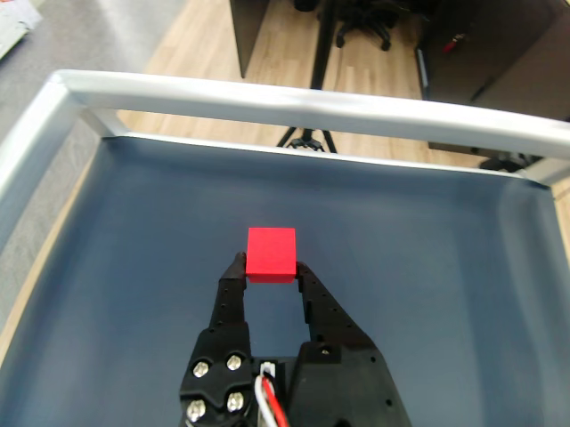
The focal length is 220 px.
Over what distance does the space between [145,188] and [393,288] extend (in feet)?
1.030

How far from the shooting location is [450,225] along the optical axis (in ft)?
0.865

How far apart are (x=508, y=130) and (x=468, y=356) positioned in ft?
0.748

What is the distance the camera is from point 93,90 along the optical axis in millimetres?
222

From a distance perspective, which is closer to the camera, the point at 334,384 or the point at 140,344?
the point at 334,384

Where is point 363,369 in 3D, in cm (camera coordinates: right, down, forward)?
(2.8, 5.2, 7.3)

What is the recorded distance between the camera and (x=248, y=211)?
26.5 cm

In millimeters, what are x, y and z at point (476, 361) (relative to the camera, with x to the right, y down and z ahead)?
(196, 147, 214)

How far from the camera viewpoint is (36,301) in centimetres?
21.7

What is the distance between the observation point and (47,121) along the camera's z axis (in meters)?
0.206

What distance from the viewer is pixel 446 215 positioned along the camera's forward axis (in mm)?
267

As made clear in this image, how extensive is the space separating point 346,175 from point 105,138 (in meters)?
0.332

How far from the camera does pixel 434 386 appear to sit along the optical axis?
20.8 centimetres

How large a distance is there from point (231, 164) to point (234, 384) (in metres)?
0.252

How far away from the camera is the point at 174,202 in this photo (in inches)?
10.50

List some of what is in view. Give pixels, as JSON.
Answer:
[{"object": "cube", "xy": [271, 253]}]

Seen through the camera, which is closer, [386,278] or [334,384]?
[334,384]
